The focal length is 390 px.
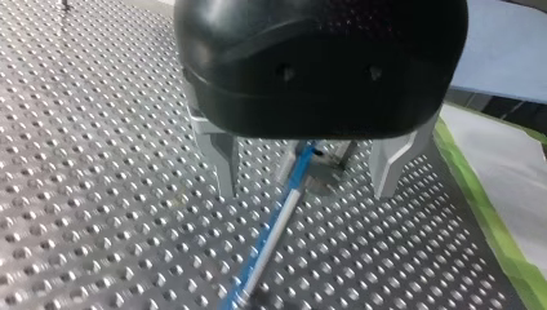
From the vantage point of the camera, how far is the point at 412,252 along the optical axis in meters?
0.356

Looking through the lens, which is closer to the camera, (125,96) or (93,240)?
(93,240)

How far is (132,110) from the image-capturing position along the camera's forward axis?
39.1 centimetres

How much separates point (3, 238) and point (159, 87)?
24.7cm

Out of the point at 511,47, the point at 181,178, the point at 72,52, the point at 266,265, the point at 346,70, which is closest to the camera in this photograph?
the point at 346,70

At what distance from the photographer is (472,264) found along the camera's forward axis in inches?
14.67

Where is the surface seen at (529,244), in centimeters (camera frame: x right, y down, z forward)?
(28.0, 8.6, 43.8)

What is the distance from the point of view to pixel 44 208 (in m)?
0.265

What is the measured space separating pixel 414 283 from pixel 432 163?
0.237 metres

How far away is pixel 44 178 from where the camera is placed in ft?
0.933

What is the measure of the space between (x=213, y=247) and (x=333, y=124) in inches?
8.53

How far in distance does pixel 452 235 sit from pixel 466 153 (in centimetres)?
23.9

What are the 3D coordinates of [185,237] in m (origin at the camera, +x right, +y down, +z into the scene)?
(-0.067, 0.050, 0.284)

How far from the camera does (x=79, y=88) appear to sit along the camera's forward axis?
38.9cm

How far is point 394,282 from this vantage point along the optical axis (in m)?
0.321

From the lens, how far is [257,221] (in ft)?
1.055

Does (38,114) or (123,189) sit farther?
(38,114)

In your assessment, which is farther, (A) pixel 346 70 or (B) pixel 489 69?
(B) pixel 489 69

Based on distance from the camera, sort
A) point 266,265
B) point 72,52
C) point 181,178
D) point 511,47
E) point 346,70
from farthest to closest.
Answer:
point 511,47, point 72,52, point 181,178, point 266,265, point 346,70

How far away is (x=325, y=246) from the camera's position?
1.066 ft

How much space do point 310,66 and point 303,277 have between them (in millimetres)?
237

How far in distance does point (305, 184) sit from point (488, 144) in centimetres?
57.4

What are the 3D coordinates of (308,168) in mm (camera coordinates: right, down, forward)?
(15, 1, 189)
